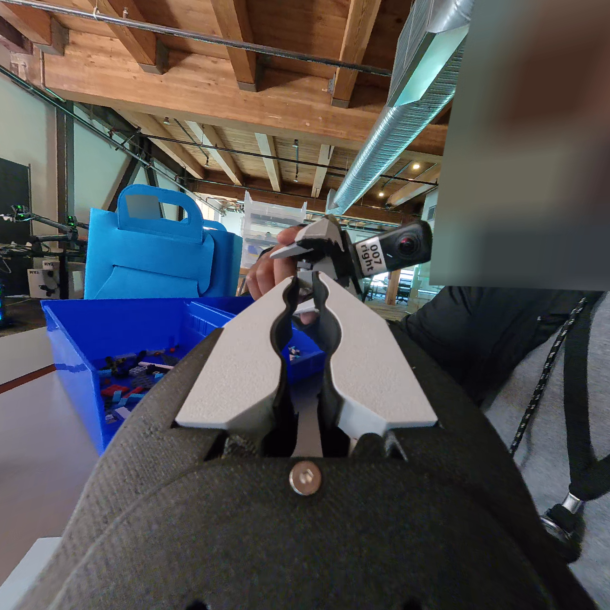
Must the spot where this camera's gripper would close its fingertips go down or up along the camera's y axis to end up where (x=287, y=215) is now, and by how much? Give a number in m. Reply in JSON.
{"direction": "up", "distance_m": 0.619}

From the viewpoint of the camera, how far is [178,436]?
0.061 metres

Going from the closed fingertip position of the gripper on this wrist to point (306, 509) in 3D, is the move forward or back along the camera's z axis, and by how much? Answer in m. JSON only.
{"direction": "back", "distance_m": 0.106}

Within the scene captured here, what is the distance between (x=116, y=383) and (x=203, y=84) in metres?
4.379

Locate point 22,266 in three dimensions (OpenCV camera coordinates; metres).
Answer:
(-3.804, -0.515, 3.444)

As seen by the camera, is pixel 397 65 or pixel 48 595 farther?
pixel 397 65

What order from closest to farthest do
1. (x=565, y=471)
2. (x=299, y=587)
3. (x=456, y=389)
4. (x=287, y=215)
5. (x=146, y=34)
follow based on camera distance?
(x=299, y=587), (x=456, y=389), (x=565, y=471), (x=287, y=215), (x=146, y=34)

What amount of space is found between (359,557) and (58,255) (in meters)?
4.199

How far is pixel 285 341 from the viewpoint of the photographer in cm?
11.0

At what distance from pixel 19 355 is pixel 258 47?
3042mm

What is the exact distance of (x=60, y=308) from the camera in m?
0.382

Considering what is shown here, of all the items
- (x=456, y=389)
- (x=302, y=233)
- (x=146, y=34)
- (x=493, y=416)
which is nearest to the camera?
(x=456, y=389)

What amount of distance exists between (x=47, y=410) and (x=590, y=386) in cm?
56.1

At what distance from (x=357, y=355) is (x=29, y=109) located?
566.1 cm

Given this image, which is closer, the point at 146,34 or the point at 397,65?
the point at 397,65

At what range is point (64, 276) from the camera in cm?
351.9

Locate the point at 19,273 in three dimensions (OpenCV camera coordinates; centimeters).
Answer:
(-379.5, -42.4, 339.9)

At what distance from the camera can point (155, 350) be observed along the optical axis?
1.615 feet

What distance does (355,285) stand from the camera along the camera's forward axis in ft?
0.878

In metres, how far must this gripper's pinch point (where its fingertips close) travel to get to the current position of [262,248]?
1.758

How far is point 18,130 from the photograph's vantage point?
10.940 ft

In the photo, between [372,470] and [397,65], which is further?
[397,65]

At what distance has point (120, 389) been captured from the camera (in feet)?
1.139

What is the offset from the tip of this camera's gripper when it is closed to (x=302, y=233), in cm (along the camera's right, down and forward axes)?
(-0.2, -3.1, 1.6)

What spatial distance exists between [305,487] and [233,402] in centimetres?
2.8

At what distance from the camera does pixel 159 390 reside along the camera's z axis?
0.236 ft

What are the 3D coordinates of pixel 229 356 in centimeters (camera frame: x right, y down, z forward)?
(-2.4, 1.7, 8.3)
